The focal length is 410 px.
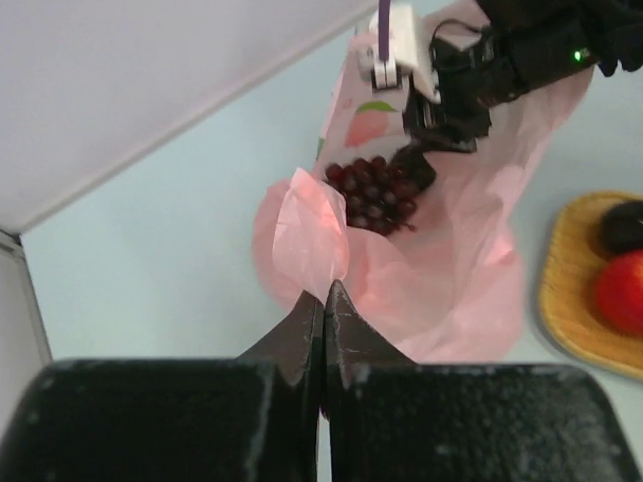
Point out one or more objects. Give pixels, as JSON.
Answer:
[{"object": "pink bag", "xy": [453, 280]}]

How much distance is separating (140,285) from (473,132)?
0.45 metres

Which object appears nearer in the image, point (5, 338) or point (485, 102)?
point (485, 102)

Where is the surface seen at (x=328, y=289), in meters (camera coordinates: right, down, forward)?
(0.002, 0.016, 0.136)

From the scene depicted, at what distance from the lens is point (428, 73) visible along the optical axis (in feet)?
1.07

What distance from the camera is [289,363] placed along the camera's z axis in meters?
0.08

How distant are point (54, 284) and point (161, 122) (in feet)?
0.97

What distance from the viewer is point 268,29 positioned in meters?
0.67

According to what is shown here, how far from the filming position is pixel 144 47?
58.6 centimetres

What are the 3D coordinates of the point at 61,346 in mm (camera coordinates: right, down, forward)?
(-335, 136, 536)

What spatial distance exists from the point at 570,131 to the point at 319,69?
38.5cm

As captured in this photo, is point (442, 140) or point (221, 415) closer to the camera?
point (221, 415)

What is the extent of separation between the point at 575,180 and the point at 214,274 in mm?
465

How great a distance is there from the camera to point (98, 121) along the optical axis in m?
0.62

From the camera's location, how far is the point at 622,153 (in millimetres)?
494

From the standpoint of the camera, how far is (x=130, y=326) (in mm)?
528

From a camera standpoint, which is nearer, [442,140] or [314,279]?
[314,279]

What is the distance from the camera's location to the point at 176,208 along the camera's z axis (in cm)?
60.4
